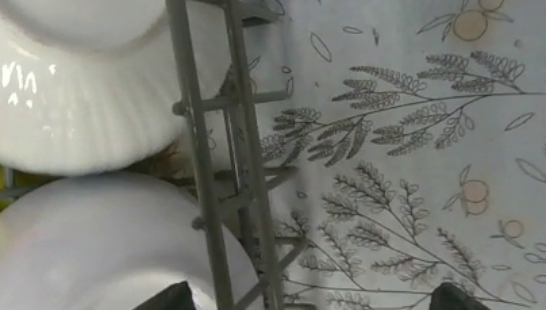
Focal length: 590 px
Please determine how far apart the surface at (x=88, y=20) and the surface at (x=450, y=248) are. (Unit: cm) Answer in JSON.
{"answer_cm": 15.1}

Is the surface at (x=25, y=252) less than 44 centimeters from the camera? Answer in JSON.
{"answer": true}

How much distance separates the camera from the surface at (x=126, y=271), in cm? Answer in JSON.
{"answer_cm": 17.7}

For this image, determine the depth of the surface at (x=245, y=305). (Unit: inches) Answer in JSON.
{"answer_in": 6.9}

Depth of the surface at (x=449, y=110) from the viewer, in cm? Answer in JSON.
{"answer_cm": 21.7}

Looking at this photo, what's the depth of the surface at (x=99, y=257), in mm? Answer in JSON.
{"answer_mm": 178}

